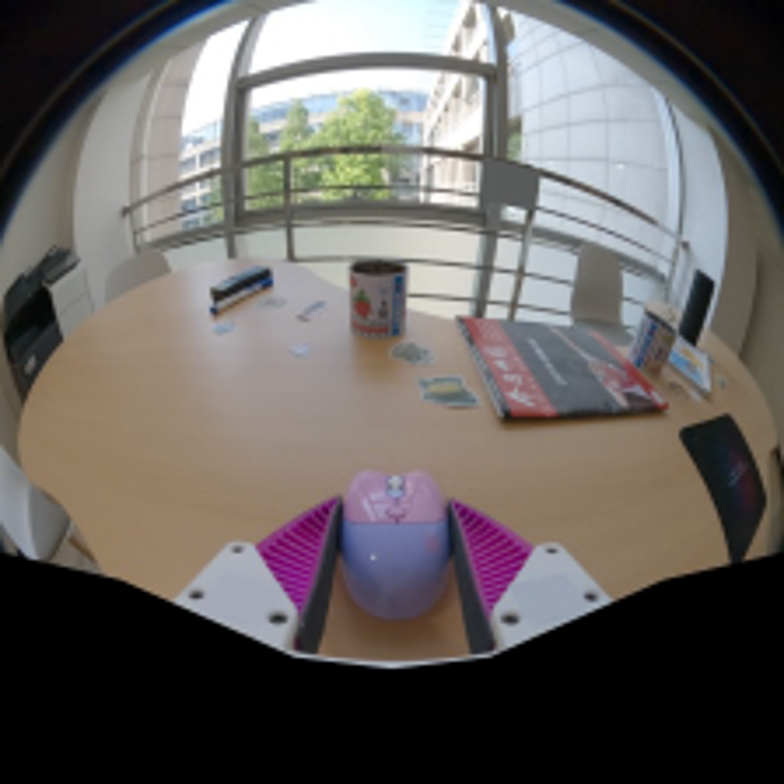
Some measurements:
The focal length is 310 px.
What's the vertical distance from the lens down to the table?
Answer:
7.4 inches
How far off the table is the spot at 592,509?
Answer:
0.0 inches
